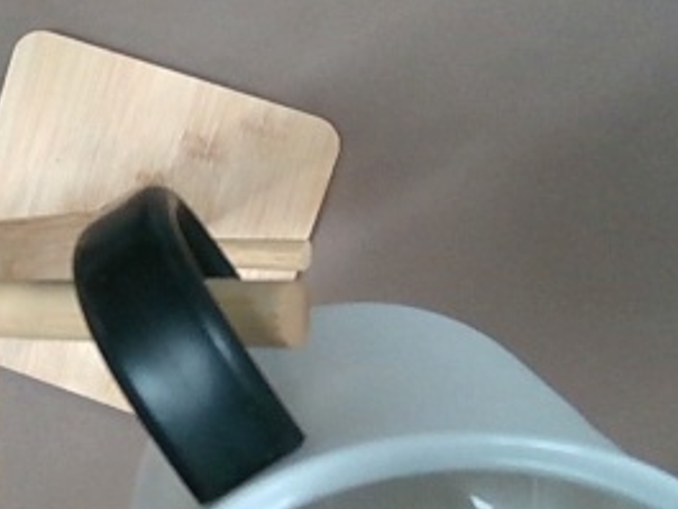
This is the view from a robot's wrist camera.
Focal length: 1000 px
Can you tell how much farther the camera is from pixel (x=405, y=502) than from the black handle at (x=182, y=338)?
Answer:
Estimated 7.9 centimeters.
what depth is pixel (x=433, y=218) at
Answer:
47.4 centimeters or so.
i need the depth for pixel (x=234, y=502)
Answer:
Looks like 11.6 centimeters.
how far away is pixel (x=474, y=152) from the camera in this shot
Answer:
About 47.3 centimeters from the camera.
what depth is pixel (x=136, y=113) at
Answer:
About 45.9 centimeters.
